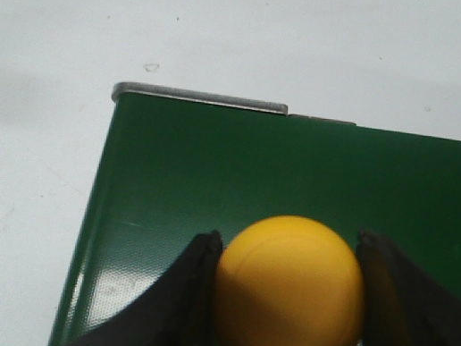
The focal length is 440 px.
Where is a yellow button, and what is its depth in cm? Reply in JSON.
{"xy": [289, 290], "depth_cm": 10.6}
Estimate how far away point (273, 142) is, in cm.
19.8
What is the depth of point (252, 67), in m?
0.289
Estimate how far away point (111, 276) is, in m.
0.173
